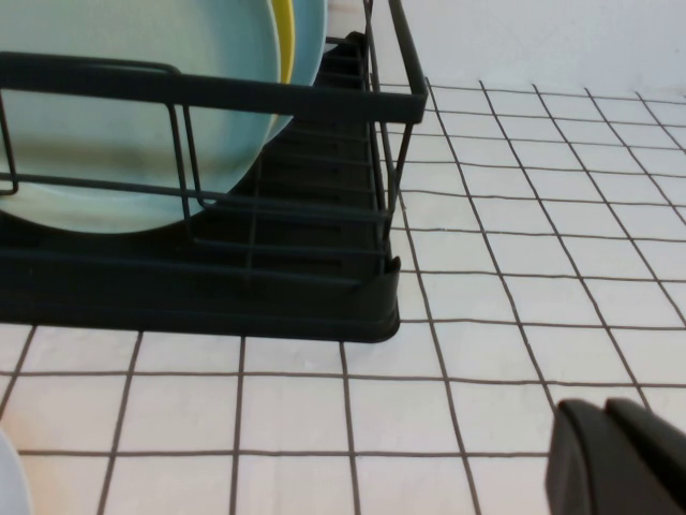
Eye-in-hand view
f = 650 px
camera depth of the spot at pixel (x=283, y=423) ... 13.0 inches
3D distance between the spot at pixel (x=283, y=423) and the spot at pixel (x=243, y=382) ... 1.3 inches
depth to the spot at pixel (x=598, y=38) ... 26.1 inches
excess range of the spot at pixel (x=436, y=68) relative to the spot at pixel (x=381, y=406) ... 12.9 inches
the spot at pixel (x=513, y=48) z distance from camera ... 26.2 inches
Euclidean the spot at pixel (x=598, y=38)–the spot at pixel (x=513, y=48) ... 3.4 inches
